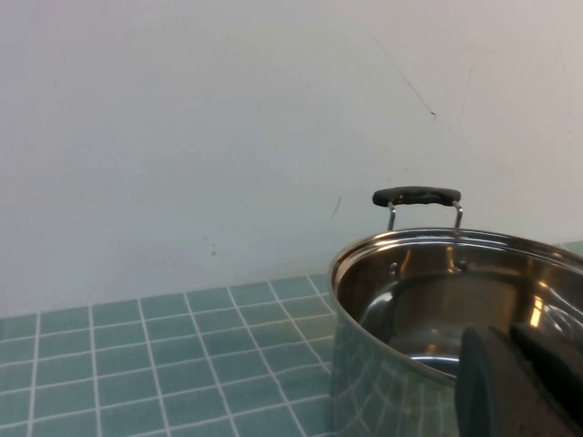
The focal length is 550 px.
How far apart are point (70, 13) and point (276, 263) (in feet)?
1.105

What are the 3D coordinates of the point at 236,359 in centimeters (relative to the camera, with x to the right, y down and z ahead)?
(-4.8, 12.4, 51.3)

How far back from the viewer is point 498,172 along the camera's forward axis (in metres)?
0.727

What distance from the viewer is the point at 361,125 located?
622 millimetres

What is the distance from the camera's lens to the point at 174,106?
1.758ft

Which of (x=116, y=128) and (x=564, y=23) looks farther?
(x=564, y=23)

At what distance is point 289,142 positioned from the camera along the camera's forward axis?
59.7 cm

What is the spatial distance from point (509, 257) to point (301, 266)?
26.6 centimetres

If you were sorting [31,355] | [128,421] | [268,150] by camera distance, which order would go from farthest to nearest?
[268,150]
[31,355]
[128,421]

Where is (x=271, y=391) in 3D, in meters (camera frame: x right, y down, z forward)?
(-0.014, 0.142, 0.472)

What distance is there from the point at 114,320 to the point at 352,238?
0.964 ft

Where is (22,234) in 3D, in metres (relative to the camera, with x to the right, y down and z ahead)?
(-0.254, 0.008, 0.530)

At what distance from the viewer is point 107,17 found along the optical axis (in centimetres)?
48.3

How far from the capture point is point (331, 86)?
0.589m

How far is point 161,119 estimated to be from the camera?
536 millimetres

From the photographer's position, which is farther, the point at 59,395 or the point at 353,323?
the point at 59,395

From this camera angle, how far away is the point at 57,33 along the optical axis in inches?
18.65

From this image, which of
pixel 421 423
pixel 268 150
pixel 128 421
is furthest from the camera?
pixel 268 150

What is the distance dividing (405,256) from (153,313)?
272 mm

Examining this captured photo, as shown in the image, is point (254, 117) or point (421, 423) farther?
point (254, 117)

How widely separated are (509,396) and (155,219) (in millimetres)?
522

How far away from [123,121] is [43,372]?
237 millimetres

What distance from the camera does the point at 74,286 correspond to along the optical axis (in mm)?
570
